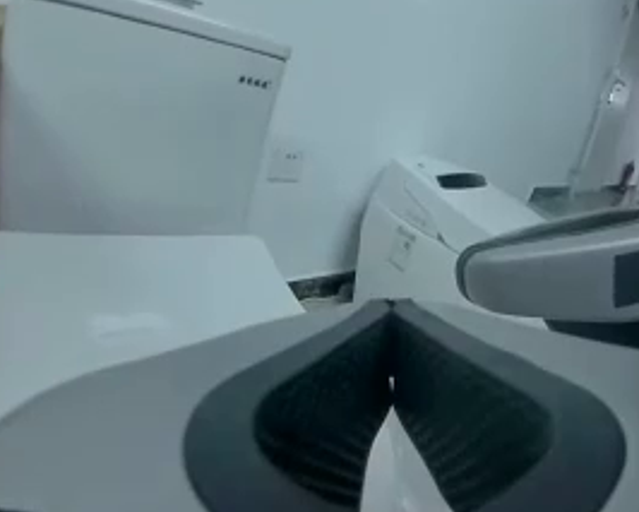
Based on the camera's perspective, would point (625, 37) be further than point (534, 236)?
Yes

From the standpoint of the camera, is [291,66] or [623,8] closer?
[291,66]

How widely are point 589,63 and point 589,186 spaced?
1.388m

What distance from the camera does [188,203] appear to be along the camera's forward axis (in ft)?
1.665

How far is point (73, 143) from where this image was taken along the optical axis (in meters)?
0.387

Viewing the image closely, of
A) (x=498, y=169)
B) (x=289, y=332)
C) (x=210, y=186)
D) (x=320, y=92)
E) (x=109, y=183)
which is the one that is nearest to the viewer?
(x=289, y=332)

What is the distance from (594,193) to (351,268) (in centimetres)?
304.9

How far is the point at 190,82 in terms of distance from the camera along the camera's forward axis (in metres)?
0.413

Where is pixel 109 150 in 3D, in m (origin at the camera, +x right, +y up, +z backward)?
(-0.260, 0.111, -0.413)

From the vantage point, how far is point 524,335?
83mm

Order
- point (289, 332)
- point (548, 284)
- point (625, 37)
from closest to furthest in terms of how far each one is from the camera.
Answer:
point (289, 332)
point (548, 284)
point (625, 37)

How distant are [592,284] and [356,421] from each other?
3.65 inches

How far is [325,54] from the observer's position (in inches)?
29.00

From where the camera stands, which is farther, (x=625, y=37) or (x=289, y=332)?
(x=625, y=37)

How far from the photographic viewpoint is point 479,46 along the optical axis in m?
0.983

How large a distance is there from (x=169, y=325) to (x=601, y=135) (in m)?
3.179

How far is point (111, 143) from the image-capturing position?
1.342 feet

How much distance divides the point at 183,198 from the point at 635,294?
0.504 meters

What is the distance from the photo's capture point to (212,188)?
516mm

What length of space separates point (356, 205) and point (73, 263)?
2.629 ft

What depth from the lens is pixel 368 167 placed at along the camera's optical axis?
1.014 meters

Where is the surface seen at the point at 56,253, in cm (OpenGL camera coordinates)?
(-29.4, -1.6, -38.7)

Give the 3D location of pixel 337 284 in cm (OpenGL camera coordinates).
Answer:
(5.7, -9.4, -122.6)
